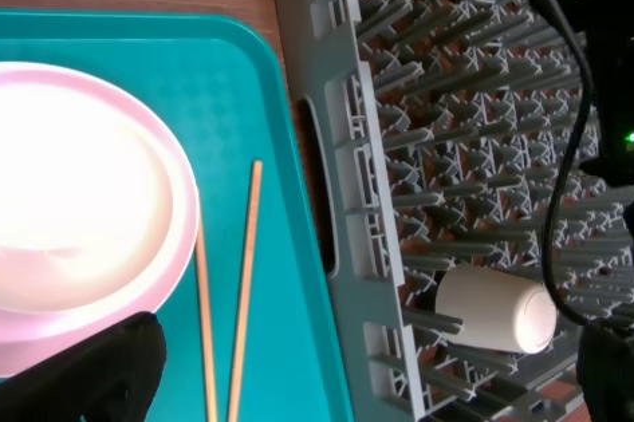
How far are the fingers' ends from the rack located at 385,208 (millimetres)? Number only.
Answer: 211
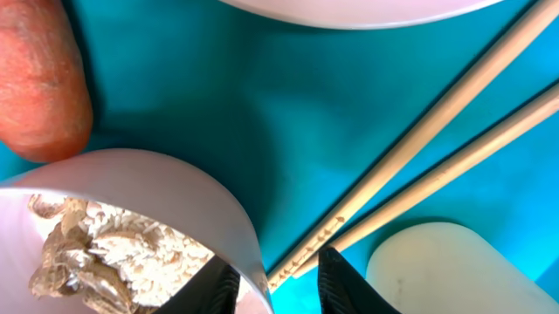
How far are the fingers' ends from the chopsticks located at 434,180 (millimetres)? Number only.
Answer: 72
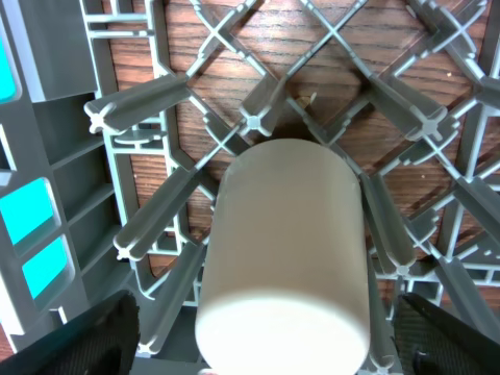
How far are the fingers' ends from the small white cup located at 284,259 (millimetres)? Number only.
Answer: 18
